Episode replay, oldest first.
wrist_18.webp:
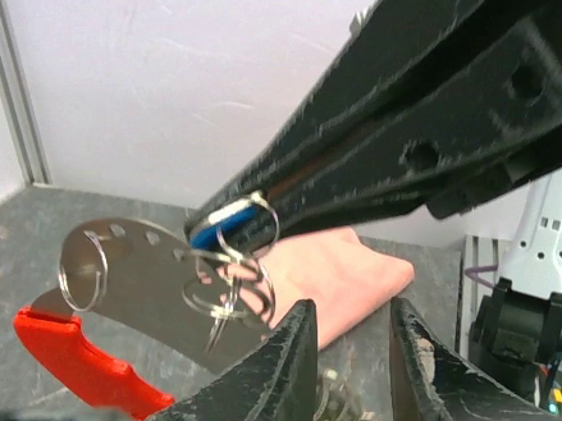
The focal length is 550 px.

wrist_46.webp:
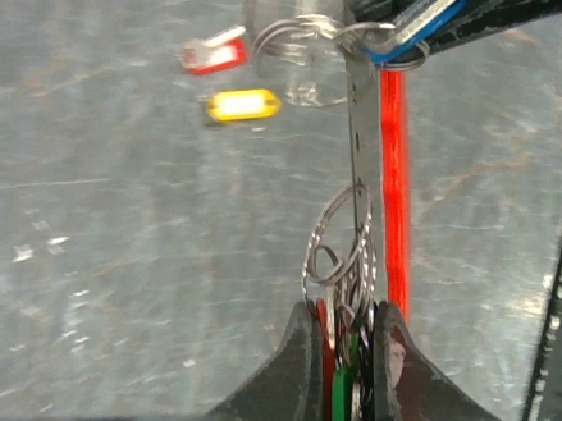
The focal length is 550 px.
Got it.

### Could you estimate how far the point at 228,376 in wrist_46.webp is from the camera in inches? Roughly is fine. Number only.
14

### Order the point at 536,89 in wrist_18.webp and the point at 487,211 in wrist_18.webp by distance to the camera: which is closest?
point at 536,89 in wrist_18.webp

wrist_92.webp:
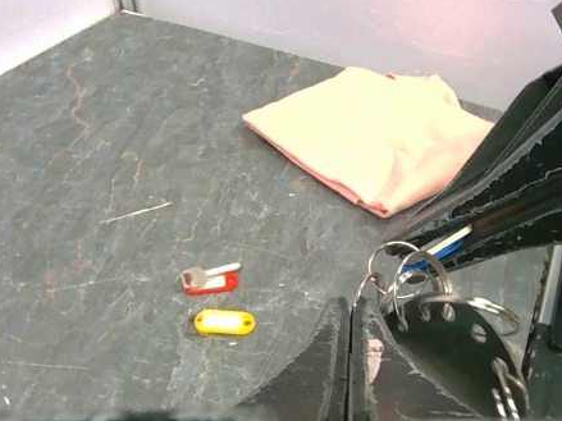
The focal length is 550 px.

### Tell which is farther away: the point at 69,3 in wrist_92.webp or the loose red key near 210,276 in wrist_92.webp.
point at 69,3 in wrist_92.webp

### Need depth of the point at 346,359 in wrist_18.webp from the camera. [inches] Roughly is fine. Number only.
24

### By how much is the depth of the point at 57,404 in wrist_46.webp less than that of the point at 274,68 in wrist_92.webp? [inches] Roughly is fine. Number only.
16

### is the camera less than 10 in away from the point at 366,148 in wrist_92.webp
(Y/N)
N

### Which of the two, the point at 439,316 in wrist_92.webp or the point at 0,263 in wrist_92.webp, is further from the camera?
point at 0,263 in wrist_92.webp

